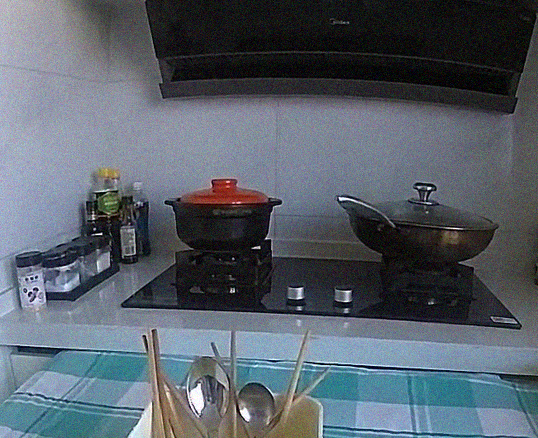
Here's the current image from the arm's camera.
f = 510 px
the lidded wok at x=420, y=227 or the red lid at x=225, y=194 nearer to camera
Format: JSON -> {"result": "lidded wok"}
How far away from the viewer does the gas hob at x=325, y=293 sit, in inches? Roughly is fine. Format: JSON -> {"result_in": 39}
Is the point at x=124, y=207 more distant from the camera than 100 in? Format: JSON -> {"result": false}
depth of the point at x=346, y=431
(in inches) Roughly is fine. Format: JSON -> {"result_in": 24}
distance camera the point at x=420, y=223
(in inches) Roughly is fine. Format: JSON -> {"result_in": 36}
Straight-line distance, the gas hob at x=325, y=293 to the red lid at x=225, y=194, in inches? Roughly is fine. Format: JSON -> {"result_in": 12}
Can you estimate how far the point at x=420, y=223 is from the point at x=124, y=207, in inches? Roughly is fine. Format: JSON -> {"result_in": 30}
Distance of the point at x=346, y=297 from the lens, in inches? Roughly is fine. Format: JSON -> {"result_in": 36}
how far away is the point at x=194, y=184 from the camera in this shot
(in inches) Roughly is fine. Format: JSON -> {"result_in": 55}
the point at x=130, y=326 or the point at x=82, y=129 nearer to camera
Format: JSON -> {"result": "point at x=130, y=326"}
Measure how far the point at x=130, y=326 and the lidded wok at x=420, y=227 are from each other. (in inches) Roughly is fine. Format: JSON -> {"result_in": 22}
